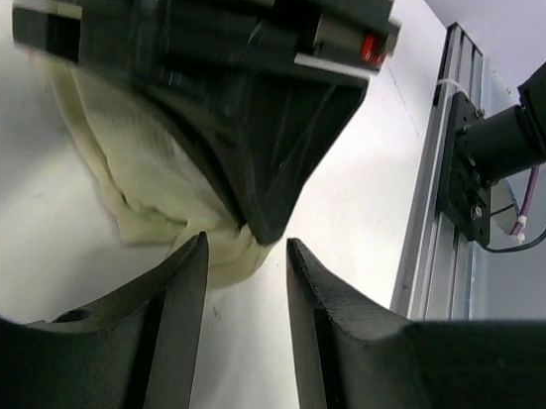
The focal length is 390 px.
- I want to know how far the spot at 178,20 is from the camera. Tell me briefly.
- Roughly 3 inches.
- I want to know how far the spot at 437,92 is from the camera. Tell me briefly.
- Roughly 18 inches.
- I want to know how far the spot at 278,121 is from the camera. Tell me briefly.
- Roughly 5 inches.
- I want to know how far the spot at 96,207 is from the camera. Tell me briefly.
- Roughly 7 inches.
- I want to know how far the spot at 63,146 is from the camera. Tell me briefly.
- Roughly 7 inches.
- I want to know how far the spot at 44,237 is from the camera. Tell me briefly.
- Roughly 6 inches.
